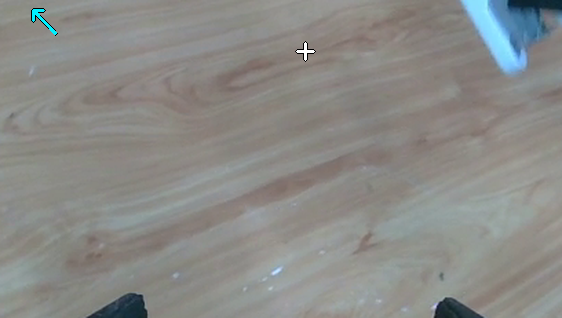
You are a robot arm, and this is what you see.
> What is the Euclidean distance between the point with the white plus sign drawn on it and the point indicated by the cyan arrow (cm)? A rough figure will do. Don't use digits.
Twenty-one centimetres.
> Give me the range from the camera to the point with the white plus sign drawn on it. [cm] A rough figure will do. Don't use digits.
Fifty centimetres.
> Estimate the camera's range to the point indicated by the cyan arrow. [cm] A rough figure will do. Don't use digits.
Forty-four centimetres.
